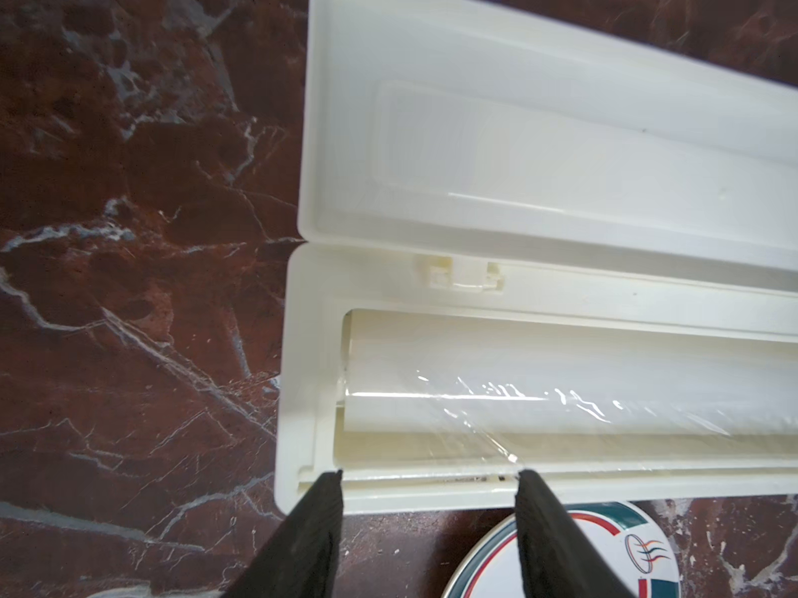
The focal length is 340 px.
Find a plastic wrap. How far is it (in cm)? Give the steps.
Position in the image: (467, 395)
Edge pixels: (618, 470), (628, 330)
Apparent span = √((628 - 618)² + (470 - 330)²) = 140 px
Real span ≈ 5.7 cm
Depth = focal length · real span / apparent span = 340 · 5.7 / 140 = 13.8 cm
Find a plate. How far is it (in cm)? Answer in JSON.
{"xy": [621, 530], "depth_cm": 23.1}
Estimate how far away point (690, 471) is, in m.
0.154
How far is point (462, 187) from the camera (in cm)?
12.0
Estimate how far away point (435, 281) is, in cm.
12.3
